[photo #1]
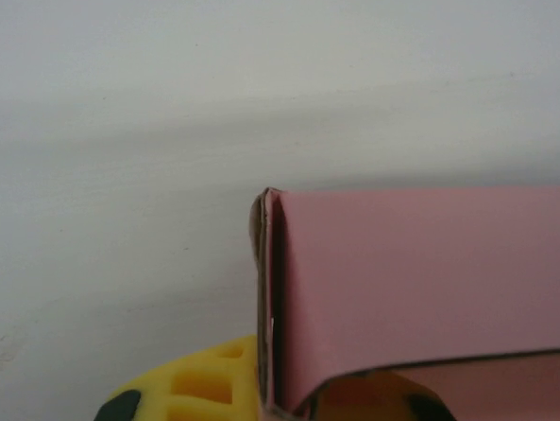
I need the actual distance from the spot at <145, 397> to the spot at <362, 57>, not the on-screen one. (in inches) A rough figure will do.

8

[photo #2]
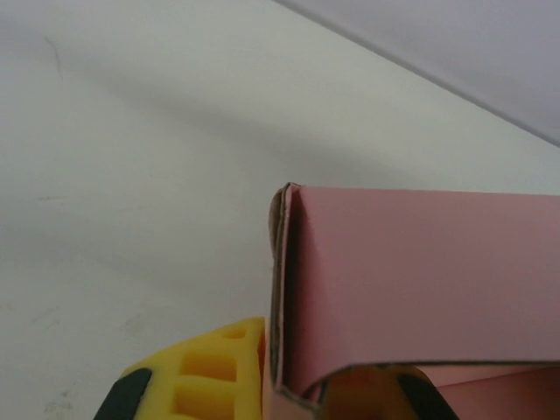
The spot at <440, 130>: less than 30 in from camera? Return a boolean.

True

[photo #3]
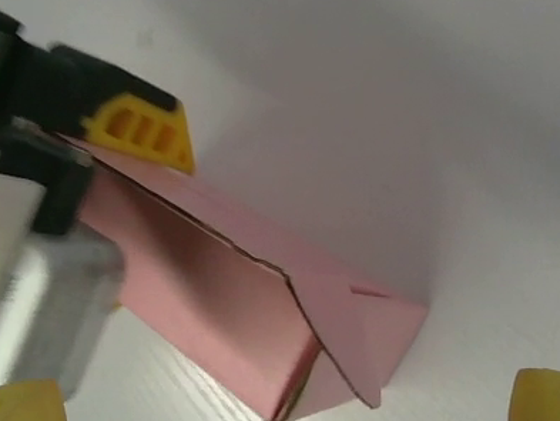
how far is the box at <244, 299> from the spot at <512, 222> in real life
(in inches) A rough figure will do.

5

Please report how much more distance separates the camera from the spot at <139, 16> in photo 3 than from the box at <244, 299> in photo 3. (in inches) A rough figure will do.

8

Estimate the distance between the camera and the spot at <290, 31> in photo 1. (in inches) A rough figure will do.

9

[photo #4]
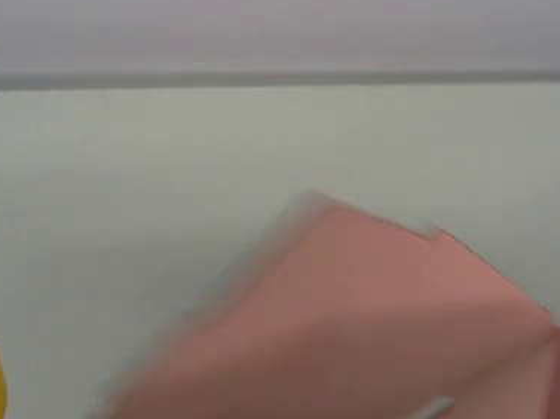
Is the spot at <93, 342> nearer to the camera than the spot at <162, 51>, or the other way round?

spot at <93, 342>

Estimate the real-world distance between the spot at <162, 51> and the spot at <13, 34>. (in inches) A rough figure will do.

5

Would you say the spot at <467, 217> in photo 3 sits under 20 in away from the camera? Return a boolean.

True

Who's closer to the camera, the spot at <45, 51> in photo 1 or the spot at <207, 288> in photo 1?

spot at <207, 288> in photo 1

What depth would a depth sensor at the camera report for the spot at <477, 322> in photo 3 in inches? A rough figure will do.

9

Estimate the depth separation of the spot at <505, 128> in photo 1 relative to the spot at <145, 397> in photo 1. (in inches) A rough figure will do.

5

